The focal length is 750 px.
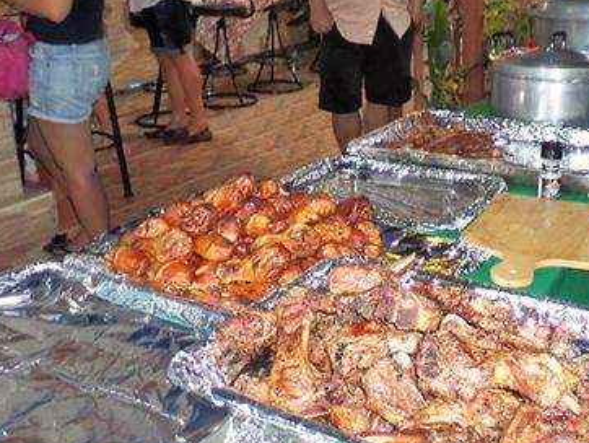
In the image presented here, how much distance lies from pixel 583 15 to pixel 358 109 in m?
1.51

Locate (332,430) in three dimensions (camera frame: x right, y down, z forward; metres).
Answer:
(0.05, 0.26, 0.96)

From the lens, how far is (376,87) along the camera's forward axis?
12.6ft

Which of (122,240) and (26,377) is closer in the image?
(26,377)

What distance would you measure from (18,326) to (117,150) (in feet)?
10.3

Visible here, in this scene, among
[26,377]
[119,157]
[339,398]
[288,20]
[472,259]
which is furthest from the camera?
[288,20]

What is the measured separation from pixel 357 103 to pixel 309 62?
4982 mm

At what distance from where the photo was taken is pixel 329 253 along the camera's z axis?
5.18 ft

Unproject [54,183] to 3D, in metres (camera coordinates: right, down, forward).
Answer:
(-1.20, -0.20, 3.99)

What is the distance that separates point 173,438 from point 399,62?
116 inches

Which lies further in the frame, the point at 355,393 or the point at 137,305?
the point at 137,305

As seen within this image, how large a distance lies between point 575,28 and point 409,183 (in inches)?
38.3

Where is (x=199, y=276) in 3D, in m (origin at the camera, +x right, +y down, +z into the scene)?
(-0.19, 0.11, 1.55)

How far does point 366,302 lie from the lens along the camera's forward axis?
4.04 feet

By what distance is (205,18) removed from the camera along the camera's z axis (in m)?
7.44

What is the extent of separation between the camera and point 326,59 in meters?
3.73

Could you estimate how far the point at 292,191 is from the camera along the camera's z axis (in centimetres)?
205

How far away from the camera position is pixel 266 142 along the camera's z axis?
5.65 meters

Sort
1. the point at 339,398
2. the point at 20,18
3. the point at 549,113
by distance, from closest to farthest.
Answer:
the point at 339,398 → the point at 549,113 → the point at 20,18

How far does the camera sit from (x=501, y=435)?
935 mm

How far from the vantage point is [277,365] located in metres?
1.11

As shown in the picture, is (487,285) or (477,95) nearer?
(487,285)

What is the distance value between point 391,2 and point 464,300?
104 inches
